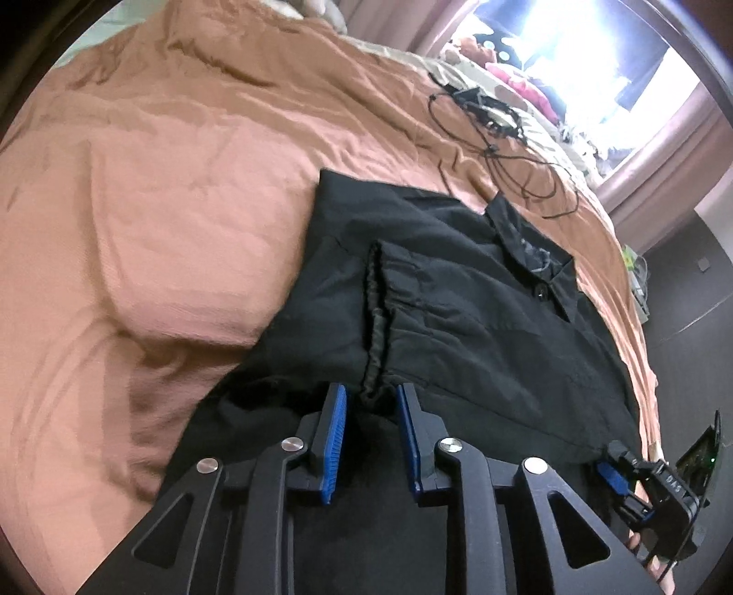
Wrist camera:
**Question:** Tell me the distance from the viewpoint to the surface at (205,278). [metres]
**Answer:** about 0.143 m

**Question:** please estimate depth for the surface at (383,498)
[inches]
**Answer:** about 4.6 in

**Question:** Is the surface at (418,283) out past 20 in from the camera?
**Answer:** nope

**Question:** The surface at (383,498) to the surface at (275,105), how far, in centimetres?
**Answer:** about 41.8 cm

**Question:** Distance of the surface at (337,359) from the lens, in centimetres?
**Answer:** about 13.2 cm

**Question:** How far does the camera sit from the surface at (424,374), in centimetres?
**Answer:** about 14.4 cm

